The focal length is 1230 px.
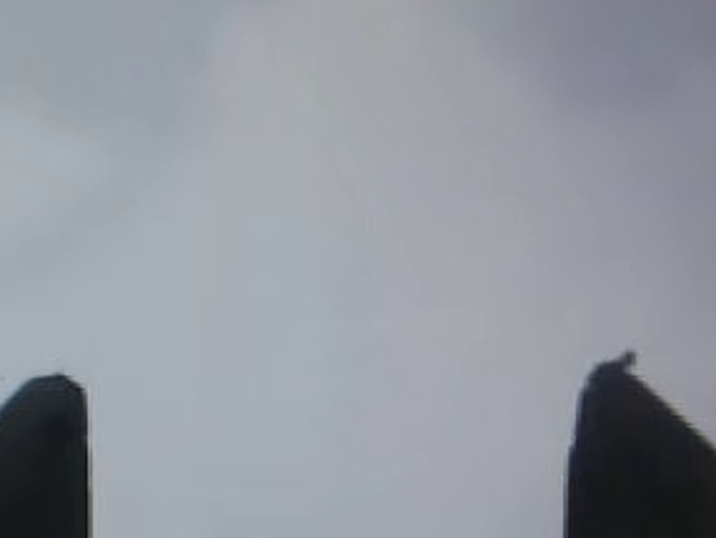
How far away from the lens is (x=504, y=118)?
0.784 ft

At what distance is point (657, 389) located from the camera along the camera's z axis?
0.837 feet

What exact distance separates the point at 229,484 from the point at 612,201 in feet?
0.31

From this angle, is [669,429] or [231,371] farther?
[231,371]

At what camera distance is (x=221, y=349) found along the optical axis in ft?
0.79

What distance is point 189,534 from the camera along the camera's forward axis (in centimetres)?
24.9

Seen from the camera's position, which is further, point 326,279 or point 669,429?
point 326,279

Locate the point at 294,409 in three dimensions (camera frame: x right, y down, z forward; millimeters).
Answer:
(-13, 27, 246)

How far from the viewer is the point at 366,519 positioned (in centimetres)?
25.3

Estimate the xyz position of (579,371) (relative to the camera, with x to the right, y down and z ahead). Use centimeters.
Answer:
(4.4, 2.0, 25.2)

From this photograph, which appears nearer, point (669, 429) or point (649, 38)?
point (669, 429)

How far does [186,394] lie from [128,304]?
0.02m

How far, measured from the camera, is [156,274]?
0.777 feet

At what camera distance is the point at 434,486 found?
253 mm

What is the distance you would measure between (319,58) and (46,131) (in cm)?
5.3

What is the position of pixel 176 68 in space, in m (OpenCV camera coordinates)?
(-0.034, -0.038, 0.229)

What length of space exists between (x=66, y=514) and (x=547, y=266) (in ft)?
0.50

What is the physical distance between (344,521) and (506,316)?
0.05 meters

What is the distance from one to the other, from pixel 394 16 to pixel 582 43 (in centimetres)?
3.7

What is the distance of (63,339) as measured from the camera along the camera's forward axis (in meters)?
0.24

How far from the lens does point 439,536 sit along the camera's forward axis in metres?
0.26
